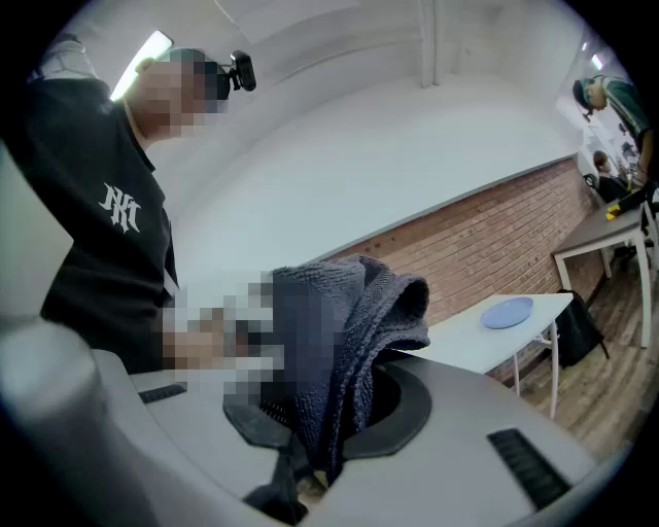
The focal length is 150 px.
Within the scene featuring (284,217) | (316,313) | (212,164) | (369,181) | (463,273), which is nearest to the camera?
(316,313)

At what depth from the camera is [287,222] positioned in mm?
1151

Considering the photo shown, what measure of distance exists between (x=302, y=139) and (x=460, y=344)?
196.6cm

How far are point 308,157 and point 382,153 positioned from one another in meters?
0.642

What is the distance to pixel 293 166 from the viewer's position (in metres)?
1.262

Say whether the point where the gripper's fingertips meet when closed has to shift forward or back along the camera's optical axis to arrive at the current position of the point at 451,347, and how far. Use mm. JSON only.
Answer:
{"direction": "forward", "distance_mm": 384}

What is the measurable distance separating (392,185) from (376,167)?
0.686 feet

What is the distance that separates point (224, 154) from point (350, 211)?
5.663 ft

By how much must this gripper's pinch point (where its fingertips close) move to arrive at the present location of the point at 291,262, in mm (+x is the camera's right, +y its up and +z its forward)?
(-264, 57, 968)

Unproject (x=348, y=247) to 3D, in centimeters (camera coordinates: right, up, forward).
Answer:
(11.8, 10.5, 101.0)

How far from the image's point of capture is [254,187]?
4.492ft

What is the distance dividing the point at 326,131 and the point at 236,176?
1.143 meters

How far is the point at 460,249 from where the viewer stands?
2.802 ft

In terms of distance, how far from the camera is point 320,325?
0.065m

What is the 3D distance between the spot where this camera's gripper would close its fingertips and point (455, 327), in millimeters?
881

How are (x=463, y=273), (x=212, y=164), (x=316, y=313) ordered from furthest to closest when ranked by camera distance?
(x=212, y=164) > (x=463, y=273) > (x=316, y=313)

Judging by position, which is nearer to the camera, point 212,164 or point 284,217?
point 284,217

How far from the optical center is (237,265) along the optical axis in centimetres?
124.5

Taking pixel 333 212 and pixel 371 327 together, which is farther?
pixel 333 212

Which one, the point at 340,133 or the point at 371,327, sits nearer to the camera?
the point at 371,327

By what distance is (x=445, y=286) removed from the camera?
2.785 ft

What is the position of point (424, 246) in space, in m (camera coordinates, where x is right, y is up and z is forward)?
(0.626, 0.114, 0.941)

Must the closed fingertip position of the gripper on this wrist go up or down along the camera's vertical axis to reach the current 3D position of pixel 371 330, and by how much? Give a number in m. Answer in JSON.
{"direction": "up", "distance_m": 0.022}

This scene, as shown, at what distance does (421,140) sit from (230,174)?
2.090m

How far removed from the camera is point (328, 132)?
1230 mm

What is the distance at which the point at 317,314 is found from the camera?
0.066 meters

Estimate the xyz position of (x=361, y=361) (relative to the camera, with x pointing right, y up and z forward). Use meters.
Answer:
(0.015, -0.046, 0.066)
